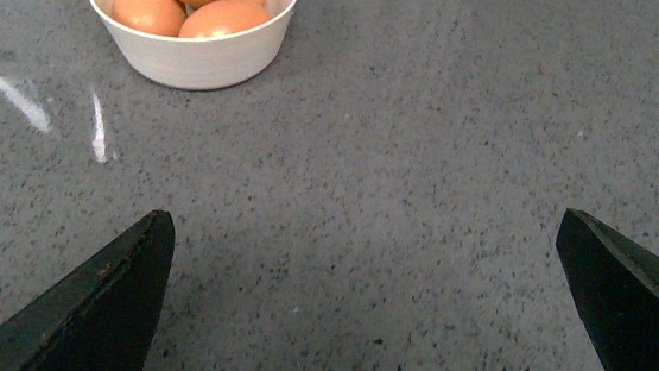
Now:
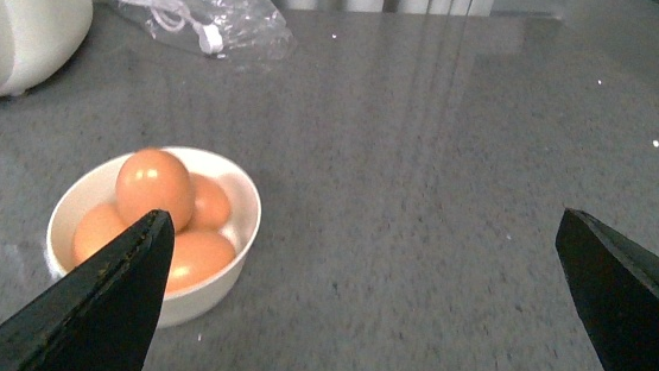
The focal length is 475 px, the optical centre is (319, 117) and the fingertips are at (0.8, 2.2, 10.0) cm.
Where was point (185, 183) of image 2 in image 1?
out of view
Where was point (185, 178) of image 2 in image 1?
out of view
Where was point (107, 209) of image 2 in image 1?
out of view
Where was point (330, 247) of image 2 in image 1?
[366, 40]
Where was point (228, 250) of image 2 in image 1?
[267, 14]
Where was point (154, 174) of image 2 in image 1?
out of view
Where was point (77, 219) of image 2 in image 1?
out of view
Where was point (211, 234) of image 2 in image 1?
[251, 3]
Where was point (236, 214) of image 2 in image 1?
out of view
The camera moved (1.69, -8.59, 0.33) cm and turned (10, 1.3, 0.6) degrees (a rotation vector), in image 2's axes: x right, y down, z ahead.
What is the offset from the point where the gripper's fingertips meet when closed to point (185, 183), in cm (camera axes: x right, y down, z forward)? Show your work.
Same point in image 1: out of view, so can't triangulate
Depth ≈ 26.8 cm
Right of the camera = (x − centre x) × depth / focal length = (185 − 319) × 26.8 / 475 = -7.6 cm
Down from the camera = (y − centre y) × depth / focal length = (183 − 117) × 26.8 / 475 = 3.7 cm
Offset = (right, down, depth) − fingertips = (-7.6, 3.7, 26.8) − (0.8, 2.2, 10.0) = (-8.4, 1.5, 16.8) cm
Between the fingers? no
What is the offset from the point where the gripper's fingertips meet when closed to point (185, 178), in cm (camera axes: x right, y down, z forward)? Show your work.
Same point in image 1: out of view, so can't triangulate
Depth ≈ 26.9 cm
Right of the camera = (x − centre x) × depth / focal length = (185 − 319) × 26.9 / 475 = -7.6 cm
Down from the camera = (y − centre y) × depth / focal length = (178 − 117) × 26.9 / 475 = 3.5 cm
Offset = (right, down, depth) − fingertips = (-7.6, 3.5, 26.9) − (0.8, 2.2, 10.0) = (-8.4, 1.3, 16.9) cm
Between the fingers? no
